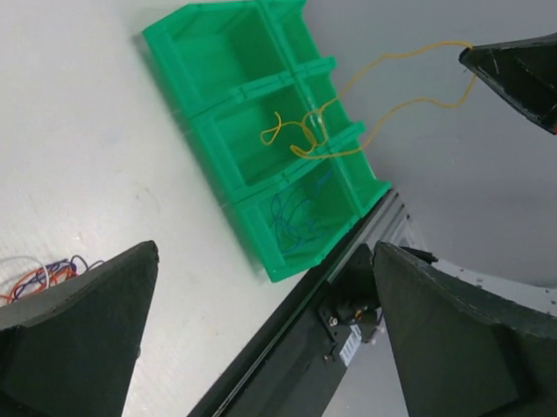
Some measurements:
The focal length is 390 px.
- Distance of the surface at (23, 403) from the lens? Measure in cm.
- 6.8 cm.
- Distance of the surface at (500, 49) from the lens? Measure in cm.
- 30.9 cm.
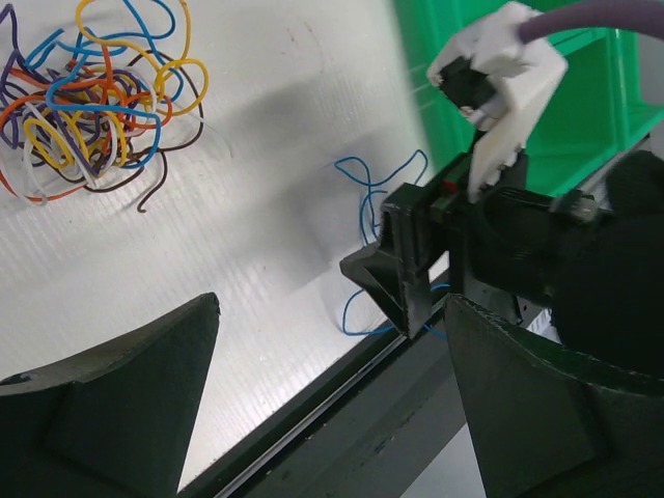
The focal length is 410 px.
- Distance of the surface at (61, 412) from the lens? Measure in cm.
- 6.4 cm.
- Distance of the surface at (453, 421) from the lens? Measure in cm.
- 42.0 cm.
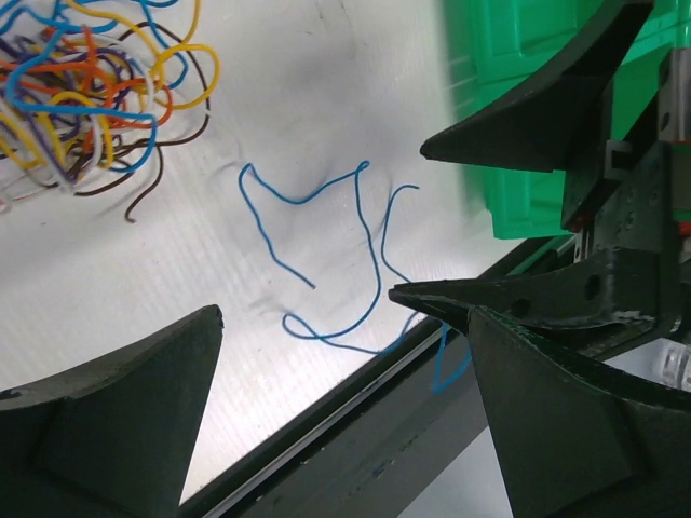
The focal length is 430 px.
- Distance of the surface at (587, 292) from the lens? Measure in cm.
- 12.6 cm.
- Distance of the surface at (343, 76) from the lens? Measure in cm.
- 25.9 cm.
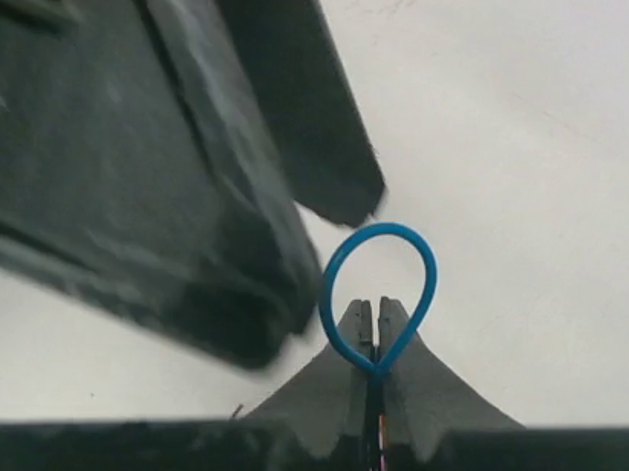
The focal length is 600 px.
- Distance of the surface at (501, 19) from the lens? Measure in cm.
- 49.1 cm.
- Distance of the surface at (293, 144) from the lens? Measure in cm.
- 12.9 cm.
